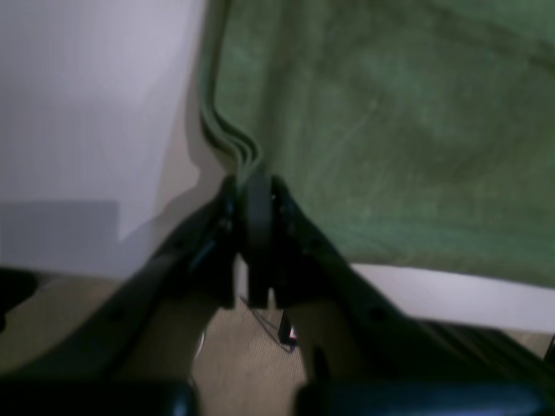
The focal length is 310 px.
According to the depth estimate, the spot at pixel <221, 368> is 103.5 cm from the camera.
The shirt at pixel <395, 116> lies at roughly 13.9 cm from the camera.
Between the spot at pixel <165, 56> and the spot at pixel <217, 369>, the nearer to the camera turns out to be the spot at pixel <165, 56>.
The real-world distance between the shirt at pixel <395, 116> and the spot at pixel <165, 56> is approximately 9.8 cm.
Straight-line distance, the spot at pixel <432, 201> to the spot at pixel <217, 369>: 107.4 cm.
